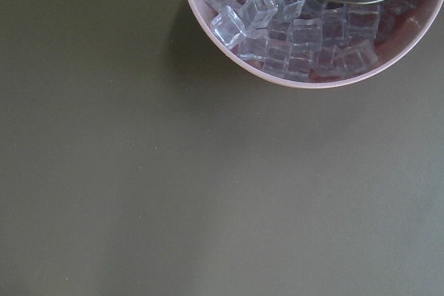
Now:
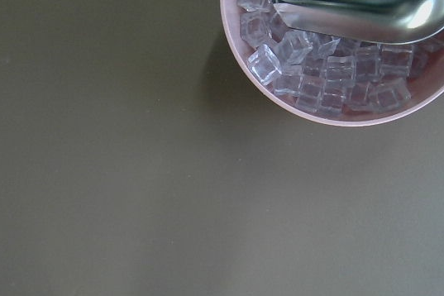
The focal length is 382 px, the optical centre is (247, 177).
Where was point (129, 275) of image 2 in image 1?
[96, 252]
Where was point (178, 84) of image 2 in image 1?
[142, 53]
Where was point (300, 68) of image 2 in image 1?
[266, 31]
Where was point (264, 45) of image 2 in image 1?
[228, 7]
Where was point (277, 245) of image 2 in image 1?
[248, 216]
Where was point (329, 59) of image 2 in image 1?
[295, 21]
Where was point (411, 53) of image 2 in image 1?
[377, 14]
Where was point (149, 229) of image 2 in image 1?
[116, 204]
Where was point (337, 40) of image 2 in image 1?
[303, 0]
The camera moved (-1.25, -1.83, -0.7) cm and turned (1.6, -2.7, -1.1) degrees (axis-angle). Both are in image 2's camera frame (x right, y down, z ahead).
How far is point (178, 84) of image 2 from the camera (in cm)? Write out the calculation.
Same point in image 1: (142, 53)
Lens distortion: small
With the camera's turn undone = (142, 53) rotated by (-1.6, 2.7, 1.1) degrees = (164, 64)
Disparity in y = 64 - 84 = -20 px
Pixels from centre = 64 - 177 = -113 px
Depth = (focal length * move down - pixels from centre * move ahead) / disparity = (382 * (-1.83) - (-113) * (-0.7)) / (-20) = (-699.06 - 79.1) / (-20) = -778.16 / (-20) = 38.9 cm
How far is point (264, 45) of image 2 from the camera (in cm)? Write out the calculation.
Same point in image 1: (228, 7)
Lens distortion: small
With the camera's turn undone = (228, 7) rotated by (-1.6, 2.7, 1.1) degrees = (249, 20)
Disparity in y = 20 - 45 = -25 px
Pixels from centre = 20 - 177 = -157 px
Depth = (focal length * move down - pixels from centre * move ahead) / disparity = (382 * (-1.83) - (-157) * (-0.7)) / (-25) = (-699.06 - 109.9) / (-25) = -808.96 / (-25) = 32.4 cm
